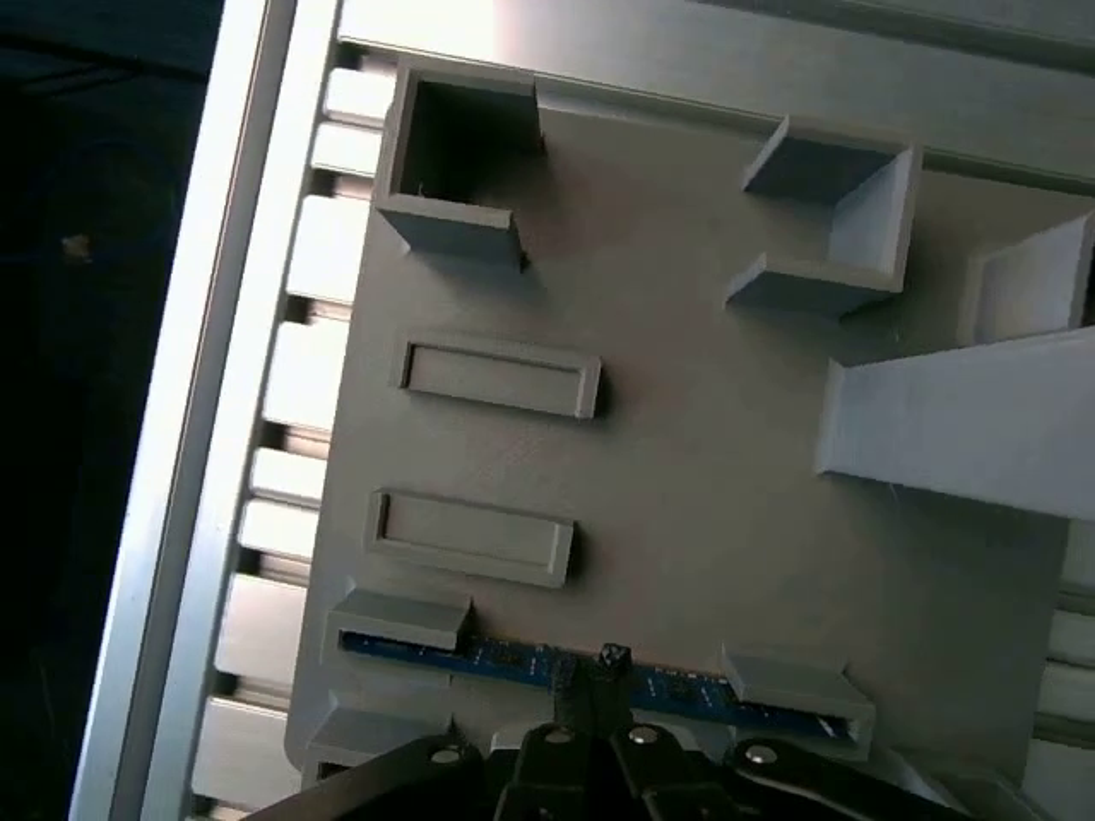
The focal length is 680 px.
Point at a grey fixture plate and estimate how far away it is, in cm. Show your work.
Location: (716, 539)
Edge pixels: (673, 664), (717, 128)
Apparent size = sqrt((717 - 673)^2 + (664 - 128)^2) = 538 px
Physical size ≈ 15.7 cm
Distance from the camera = focal length * physical size / apparent size = 680 * 15.7 / 538 = 19.8 cm
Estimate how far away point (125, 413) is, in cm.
106.8
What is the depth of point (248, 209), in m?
0.209
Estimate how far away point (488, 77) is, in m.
0.160
